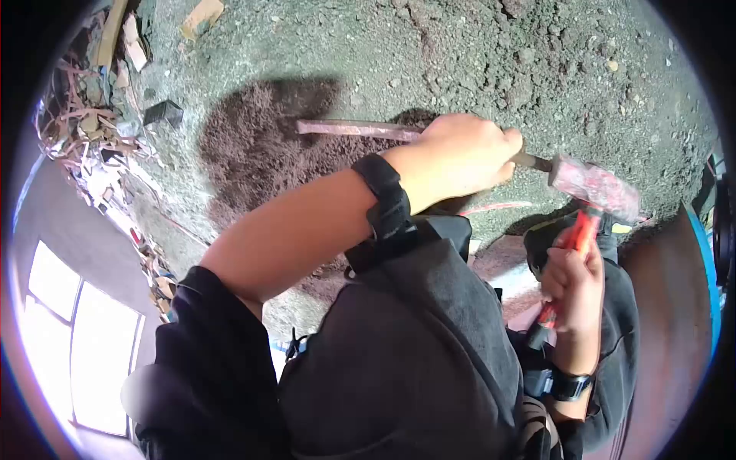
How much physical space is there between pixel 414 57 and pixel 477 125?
119 millimetres

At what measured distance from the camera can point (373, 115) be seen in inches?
10.70

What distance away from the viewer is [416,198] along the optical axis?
0.18 metres

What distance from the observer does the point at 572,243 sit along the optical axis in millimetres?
171

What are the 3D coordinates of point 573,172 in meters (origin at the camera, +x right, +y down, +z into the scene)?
(0.179, -0.055, 0.148)

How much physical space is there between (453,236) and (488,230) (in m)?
0.23

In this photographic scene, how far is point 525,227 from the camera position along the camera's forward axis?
0.42 meters

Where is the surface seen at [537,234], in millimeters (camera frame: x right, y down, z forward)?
(344, 2, 407)

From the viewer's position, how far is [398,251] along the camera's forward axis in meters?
0.21

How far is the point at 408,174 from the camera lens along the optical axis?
0.17 metres

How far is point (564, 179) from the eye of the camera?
0.509 feet

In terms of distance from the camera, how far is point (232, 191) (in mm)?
415

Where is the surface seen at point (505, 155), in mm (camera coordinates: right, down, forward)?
(118, -70, 179)

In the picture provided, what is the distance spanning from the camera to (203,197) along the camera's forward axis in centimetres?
42.5
